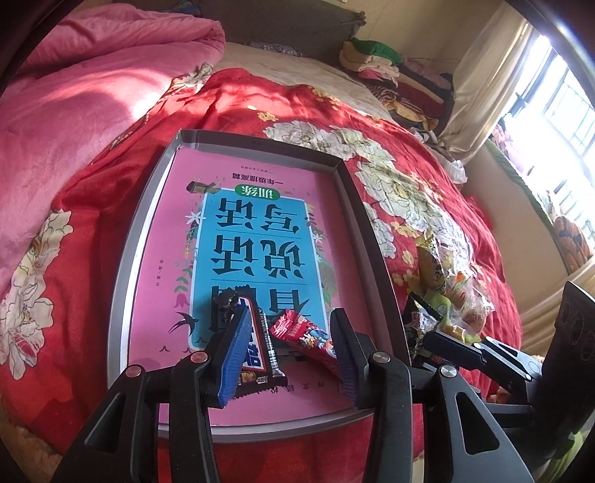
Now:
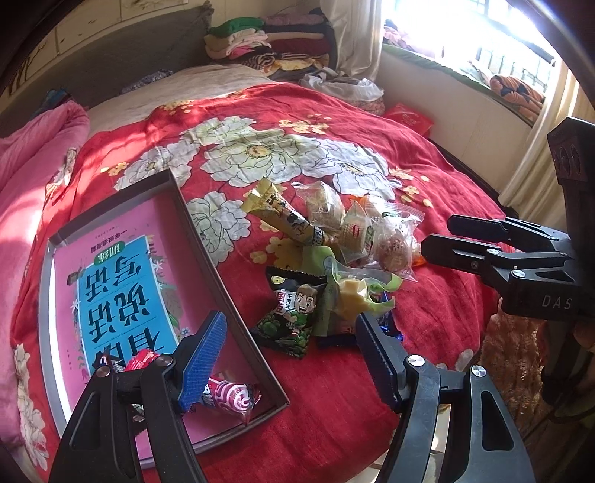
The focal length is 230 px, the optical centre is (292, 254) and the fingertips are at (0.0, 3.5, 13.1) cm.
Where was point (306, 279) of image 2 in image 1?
[432, 313]
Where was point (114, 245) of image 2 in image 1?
[265, 188]
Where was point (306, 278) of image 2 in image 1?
[432, 312]
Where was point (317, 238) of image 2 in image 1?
[442, 288]
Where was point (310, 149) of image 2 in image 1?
[436, 215]
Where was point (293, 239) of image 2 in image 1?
[423, 280]
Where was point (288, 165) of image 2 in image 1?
[421, 219]
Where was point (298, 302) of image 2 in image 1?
[427, 326]
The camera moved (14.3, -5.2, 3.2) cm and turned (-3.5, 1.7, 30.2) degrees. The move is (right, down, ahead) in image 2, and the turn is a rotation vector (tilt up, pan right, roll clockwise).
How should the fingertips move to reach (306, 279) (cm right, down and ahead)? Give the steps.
Match in image 1: (432, 313)
Lens distortion: too large to triangulate
Estimated depth: about 18.3 cm
Right of the camera = (x - centre x) * depth / focal length = (306 - 292) * 18.3 / 230 = 1.1 cm
Down from the camera = (y - centre y) * depth / focal length = (279 - 254) * 18.3 / 230 = 2.0 cm
Offset = (right, down, depth) - fingertips = (1.1, 2.0, 18.3) - (0.0, 3.5, 13.1) = (1.1, -1.5, 5.2) cm
Between the fingers? no
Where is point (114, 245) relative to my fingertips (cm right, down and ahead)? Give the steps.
Match in image 1: (265, 188)
Lens distortion: too large to triangulate
Estimated depth: about 21.9 cm
Right of the camera: about -21.9 cm
Down from the camera: about -1.1 cm
Offset = (right, down, depth) - fingertips = (-21.9, -1.1, 21.9) - (0.0, 3.5, 13.1) = (-21.9, -4.6, 8.8) cm
Between the fingers? no
